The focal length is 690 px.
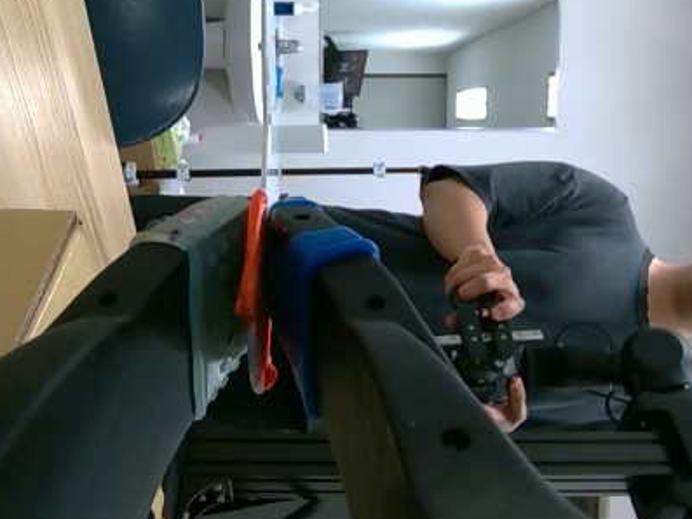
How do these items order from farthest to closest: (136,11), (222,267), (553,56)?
(553,56)
(136,11)
(222,267)

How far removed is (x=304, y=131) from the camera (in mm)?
2274

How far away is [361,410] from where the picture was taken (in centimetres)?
8.0

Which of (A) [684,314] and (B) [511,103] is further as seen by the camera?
(B) [511,103]

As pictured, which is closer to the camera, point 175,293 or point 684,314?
point 175,293

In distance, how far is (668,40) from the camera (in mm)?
2576

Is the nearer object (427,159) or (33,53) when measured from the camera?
(33,53)

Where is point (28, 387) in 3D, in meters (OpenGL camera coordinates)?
(-0.032, -0.013, -0.069)

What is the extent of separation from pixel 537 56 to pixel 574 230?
1812 mm

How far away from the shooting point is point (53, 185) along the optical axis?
43.9 cm

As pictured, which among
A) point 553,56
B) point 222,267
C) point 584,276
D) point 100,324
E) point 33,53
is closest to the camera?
point 100,324

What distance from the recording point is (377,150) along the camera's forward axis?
2.675 meters

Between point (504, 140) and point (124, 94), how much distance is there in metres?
2.265

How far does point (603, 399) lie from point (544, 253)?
0.806 feet

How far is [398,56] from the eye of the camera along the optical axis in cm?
279.5

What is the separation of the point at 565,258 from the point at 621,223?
0.120 meters

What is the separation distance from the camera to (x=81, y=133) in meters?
0.484

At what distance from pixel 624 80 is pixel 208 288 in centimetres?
281.9

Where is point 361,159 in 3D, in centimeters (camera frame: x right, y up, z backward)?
(6.0, 39.9, -268.4)

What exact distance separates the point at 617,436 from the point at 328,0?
2.152 metres

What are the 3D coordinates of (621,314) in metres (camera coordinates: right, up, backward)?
(0.438, -0.086, -1.103)

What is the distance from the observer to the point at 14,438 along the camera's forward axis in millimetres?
63

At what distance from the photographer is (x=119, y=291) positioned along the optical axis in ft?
0.288
